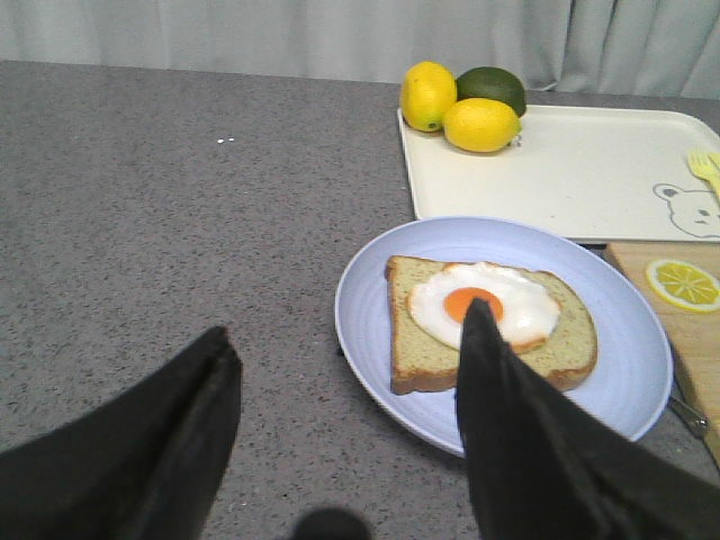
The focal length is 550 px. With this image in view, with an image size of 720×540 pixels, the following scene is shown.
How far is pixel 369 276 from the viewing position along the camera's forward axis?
42.4 cm

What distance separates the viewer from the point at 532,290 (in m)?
0.398

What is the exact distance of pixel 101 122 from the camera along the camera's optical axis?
0.621m

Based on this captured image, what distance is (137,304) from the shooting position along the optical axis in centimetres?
41.1

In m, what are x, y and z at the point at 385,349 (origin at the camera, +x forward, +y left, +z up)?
(0.384, -0.017, -0.073)

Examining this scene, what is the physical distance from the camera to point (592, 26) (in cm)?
70.9

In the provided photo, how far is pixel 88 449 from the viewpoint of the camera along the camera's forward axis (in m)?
0.070

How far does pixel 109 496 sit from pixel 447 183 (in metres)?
0.516

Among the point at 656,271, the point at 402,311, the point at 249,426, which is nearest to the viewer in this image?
the point at 249,426

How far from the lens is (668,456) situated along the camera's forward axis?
34.2 centimetres

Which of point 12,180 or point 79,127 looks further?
point 79,127

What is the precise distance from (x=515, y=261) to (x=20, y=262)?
39.6 centimetres

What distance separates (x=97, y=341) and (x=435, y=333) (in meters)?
0.231

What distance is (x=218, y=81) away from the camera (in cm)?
72.4

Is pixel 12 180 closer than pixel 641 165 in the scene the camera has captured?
Yes

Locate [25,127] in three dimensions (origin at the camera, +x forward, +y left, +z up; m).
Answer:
(0.602, 0.363, 0.127)

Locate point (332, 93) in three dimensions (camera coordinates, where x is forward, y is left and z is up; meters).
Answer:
(0.718, 0.037, 0.196)

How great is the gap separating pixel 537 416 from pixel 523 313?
1.005ft

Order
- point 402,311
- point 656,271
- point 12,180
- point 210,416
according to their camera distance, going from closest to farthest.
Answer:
point 210,416 → point 402,311 → point 656,271 → point 12,180

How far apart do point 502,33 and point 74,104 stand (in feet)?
1.746

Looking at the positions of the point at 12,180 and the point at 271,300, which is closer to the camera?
the point at 271,300

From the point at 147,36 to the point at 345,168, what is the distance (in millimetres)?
339

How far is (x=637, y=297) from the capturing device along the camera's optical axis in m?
0.405
